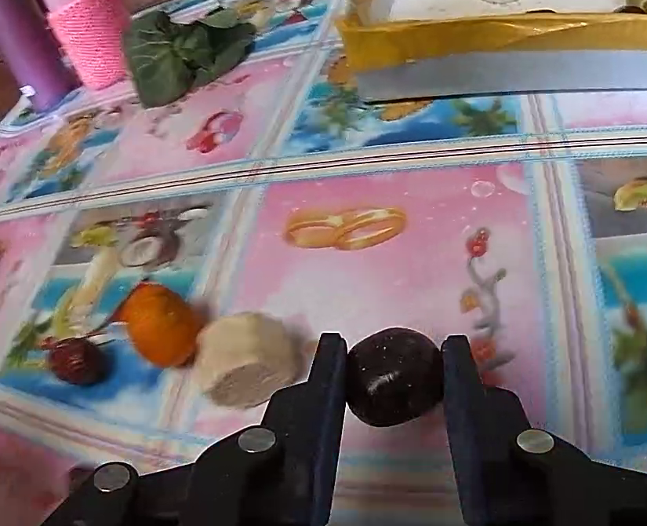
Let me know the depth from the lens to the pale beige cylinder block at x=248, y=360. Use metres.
0.148 m.
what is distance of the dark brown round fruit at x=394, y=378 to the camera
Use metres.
0.113 m.
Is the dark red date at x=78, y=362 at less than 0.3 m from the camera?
Yes.
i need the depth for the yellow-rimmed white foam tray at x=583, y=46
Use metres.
0.190 m.
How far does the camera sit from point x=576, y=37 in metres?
0.187 m.
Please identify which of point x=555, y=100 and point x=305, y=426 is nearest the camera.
Point x=305, y=426.
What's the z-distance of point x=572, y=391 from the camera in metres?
0.132 m.
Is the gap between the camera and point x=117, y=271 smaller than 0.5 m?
Yes.
